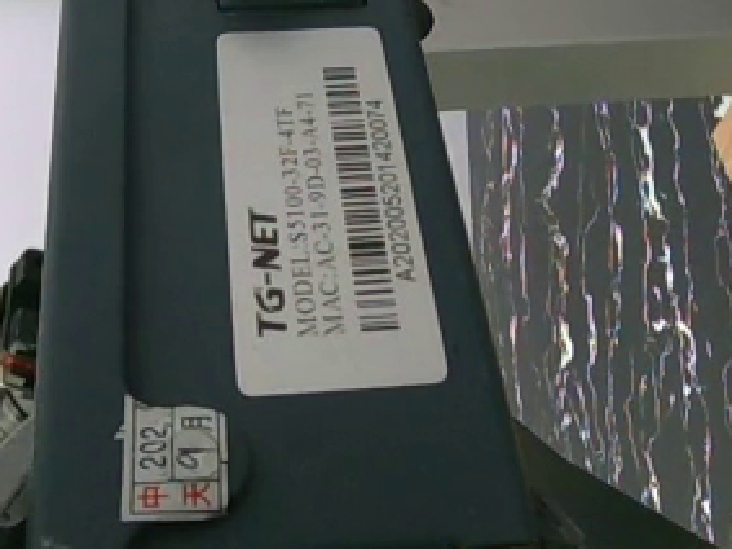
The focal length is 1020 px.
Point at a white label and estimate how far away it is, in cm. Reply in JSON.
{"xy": [329, 280], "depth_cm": 10.1}
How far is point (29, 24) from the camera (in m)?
1.075
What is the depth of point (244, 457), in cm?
8.9
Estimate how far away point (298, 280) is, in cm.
10.1
